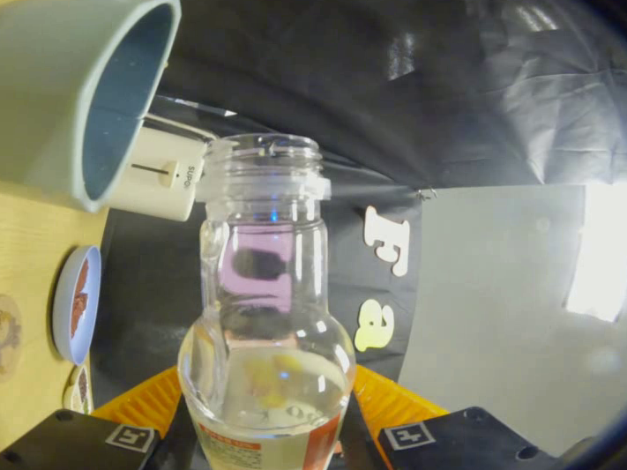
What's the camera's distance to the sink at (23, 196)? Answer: no sink in view
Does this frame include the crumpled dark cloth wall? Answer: yes
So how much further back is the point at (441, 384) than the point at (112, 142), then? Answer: 122.3 cm
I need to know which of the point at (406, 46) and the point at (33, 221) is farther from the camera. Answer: the point at (406, 46)
